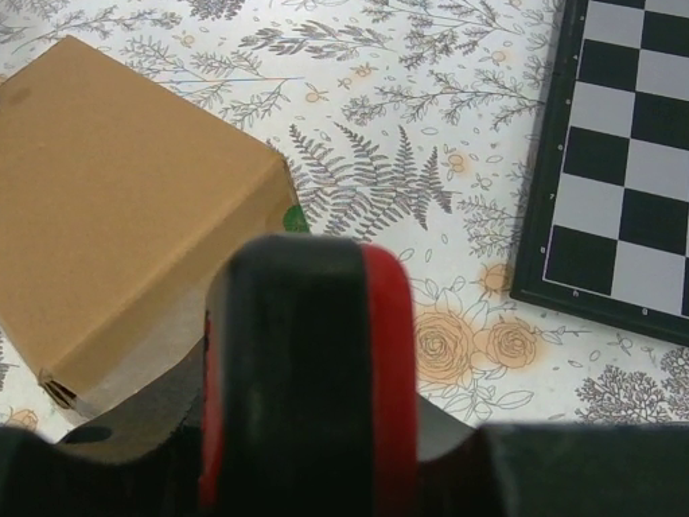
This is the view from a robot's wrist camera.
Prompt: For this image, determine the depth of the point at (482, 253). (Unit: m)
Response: 0.359

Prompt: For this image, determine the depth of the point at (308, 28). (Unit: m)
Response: 0.427

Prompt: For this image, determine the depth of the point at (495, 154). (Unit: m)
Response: 0.387

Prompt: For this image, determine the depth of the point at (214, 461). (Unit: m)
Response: 0.060

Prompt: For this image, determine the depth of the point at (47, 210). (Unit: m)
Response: 0.226

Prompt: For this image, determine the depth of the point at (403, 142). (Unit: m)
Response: 0.389

